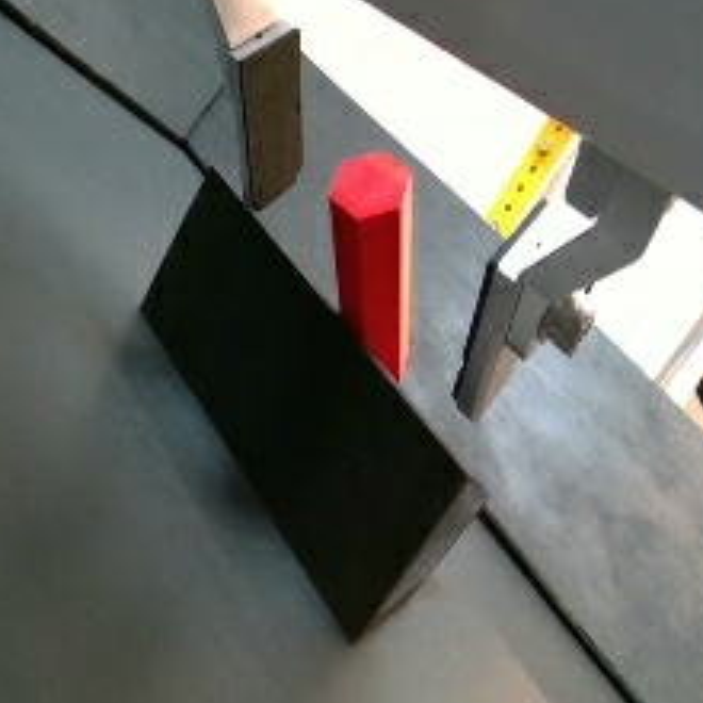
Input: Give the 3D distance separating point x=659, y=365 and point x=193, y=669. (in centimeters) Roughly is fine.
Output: 50
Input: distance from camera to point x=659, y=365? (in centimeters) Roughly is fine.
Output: 47
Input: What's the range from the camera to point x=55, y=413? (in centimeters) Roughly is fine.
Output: 11
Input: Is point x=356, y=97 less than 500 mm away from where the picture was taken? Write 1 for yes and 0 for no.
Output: 0
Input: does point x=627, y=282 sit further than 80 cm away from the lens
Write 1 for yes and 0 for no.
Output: 0
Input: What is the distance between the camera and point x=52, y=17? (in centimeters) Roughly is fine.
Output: 37
